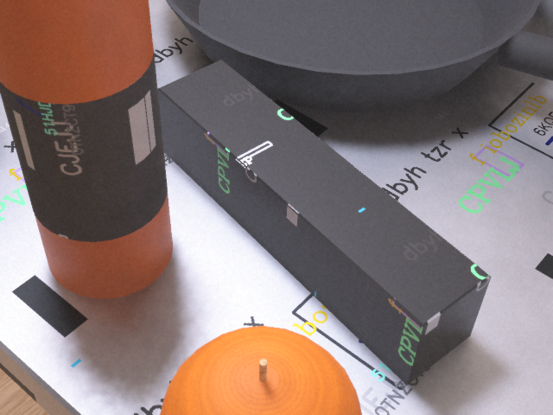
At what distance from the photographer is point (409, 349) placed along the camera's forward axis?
1.082 ft

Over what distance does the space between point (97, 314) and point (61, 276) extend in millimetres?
24

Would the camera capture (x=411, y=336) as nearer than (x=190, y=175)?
Yes

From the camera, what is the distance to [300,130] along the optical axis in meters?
0.39

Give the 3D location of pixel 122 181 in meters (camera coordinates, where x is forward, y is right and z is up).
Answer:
(0.325, -0.062, 0.010)

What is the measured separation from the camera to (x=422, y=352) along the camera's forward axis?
1.092 feet

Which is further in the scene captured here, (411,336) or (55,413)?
(55,413)

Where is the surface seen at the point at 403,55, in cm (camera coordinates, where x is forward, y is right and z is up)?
(50.1, 7.8, 9.3)

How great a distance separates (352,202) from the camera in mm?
358

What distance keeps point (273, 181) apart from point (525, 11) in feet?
0.68

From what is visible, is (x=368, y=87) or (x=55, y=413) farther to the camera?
(x=368, y=87)

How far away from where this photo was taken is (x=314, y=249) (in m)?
0.35

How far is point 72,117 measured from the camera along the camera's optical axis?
0.964 ft

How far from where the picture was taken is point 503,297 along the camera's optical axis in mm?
380

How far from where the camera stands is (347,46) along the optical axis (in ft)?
1.66

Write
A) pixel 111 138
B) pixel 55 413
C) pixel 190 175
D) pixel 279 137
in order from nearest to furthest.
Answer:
1. pixel 111 138
2. pixel 55 413
3. pixel 279 137
4. pixel 190 175

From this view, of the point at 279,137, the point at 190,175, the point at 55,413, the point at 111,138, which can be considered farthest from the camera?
the point at 190,175

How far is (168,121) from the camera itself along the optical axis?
1.365 ft

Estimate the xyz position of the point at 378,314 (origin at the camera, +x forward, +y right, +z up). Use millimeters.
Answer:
(337, 42, -44)

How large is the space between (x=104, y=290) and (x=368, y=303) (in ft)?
0.39

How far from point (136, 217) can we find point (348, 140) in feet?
0.50

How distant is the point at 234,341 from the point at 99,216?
0.287 feet

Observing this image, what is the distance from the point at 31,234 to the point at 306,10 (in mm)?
240
